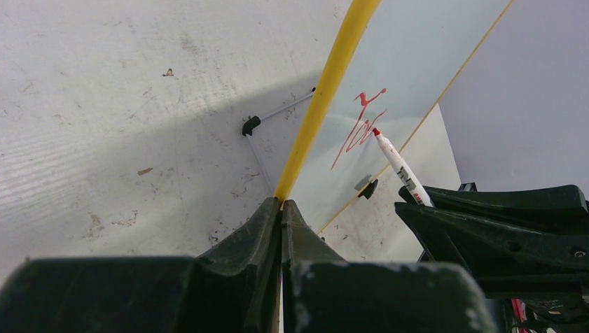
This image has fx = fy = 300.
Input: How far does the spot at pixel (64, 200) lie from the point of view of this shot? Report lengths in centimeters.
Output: about 20.6 centimeters
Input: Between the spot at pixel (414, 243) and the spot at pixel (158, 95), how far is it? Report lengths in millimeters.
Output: about 504 millimeters
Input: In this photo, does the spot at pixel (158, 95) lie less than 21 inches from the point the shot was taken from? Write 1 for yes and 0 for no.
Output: 1
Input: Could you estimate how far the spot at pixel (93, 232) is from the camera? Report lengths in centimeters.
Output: about 21.5 centimeters
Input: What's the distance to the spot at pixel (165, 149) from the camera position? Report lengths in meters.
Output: about 0.261 meters
